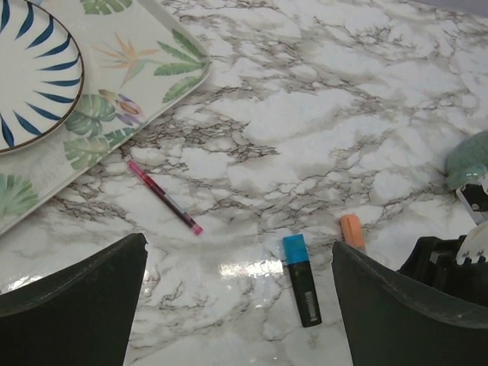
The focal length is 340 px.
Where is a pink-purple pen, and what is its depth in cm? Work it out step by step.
Location: (133, 166)
Endpoints: (128, 161), (201, 232)
Size in the image = √((201 - 128)² + (232 - 161)²) = 102 px
Real size ≈ 11.5 cm
Depth = focal length × real size / size in the image = 340 × 11.5 / 102 = 38.3 cm
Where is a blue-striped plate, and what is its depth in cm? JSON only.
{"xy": [28, 64], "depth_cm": 36.7}
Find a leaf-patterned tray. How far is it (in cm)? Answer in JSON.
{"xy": [144, 63], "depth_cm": 42.1}
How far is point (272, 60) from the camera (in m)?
0.488
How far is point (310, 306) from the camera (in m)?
0.380
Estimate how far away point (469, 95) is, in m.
0.589
